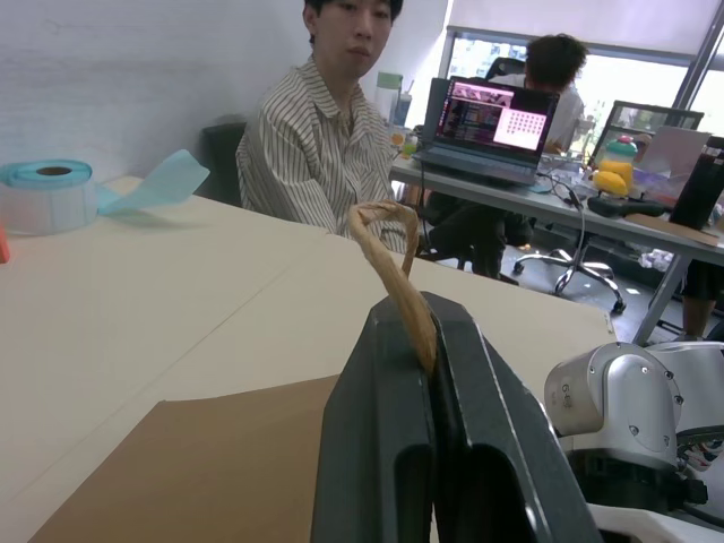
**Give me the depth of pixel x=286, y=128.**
About 82.6 centimeters.

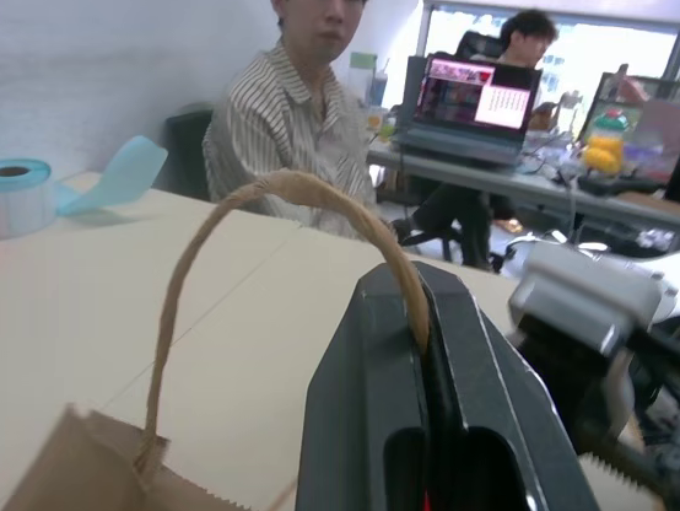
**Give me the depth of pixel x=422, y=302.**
About 7.1 centimeters.

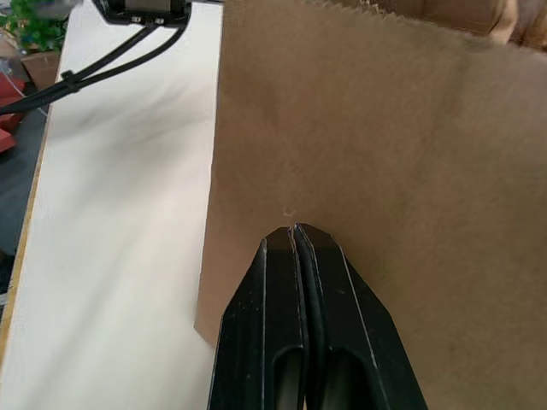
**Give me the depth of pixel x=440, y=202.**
About 6.9 centimeters.

